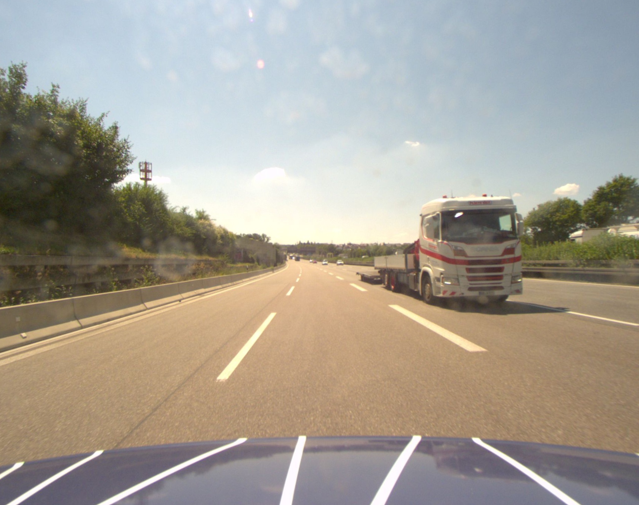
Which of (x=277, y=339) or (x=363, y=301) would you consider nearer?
(x=277, y=339)

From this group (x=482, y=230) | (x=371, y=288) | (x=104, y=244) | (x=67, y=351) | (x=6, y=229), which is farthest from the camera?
(x=371, y=288)

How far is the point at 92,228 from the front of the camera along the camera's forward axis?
536 inches

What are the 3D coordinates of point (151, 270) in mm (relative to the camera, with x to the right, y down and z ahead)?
(-8005, 845, 15577)

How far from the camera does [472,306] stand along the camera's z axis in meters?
11.6

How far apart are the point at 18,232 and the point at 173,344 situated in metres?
7.72

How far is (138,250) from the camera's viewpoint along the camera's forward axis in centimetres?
1667

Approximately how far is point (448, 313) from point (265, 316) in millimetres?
5592

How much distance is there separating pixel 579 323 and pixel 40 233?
1636 centimetres

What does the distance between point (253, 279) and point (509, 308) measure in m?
26.7

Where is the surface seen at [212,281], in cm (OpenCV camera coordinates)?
(-670, 182, 2050)

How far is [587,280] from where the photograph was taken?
1981cm

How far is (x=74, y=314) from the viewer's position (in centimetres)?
839

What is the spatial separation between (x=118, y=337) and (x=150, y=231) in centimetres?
1197

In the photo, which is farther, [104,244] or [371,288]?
[371,288]

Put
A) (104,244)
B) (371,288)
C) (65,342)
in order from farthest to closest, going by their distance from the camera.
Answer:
(371,288)
(104,244)
(65,342)

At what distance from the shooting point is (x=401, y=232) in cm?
1444

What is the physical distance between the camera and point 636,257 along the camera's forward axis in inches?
638

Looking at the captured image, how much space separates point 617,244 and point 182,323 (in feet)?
66.4

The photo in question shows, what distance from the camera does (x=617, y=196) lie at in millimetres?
44494

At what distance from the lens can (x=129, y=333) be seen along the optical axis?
8.33 metres

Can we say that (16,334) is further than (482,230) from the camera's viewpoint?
No

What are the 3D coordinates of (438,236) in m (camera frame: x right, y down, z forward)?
(4.94, -0.64, 14.56)
